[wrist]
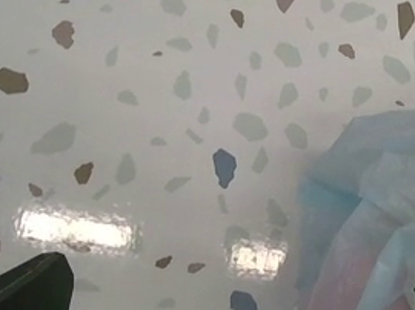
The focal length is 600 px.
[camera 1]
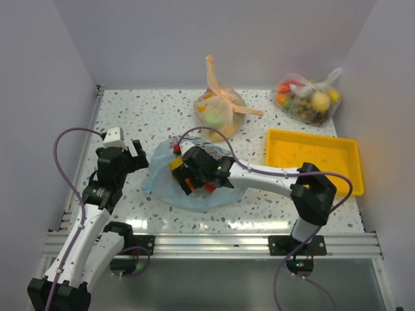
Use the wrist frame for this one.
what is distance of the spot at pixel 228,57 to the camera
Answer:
34.5 cm
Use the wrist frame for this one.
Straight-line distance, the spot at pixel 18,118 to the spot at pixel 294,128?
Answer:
14.7 cm
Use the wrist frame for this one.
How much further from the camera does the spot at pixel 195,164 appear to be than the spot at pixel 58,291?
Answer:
18.4 cm
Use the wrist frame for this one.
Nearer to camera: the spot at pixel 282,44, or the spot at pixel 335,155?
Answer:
The spot at pixel 335,155
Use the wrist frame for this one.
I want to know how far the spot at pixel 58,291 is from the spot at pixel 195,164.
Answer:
18.8 cm
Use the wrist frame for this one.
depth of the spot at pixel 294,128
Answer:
33.5 cm
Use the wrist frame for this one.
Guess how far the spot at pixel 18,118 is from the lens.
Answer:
32.7 cm
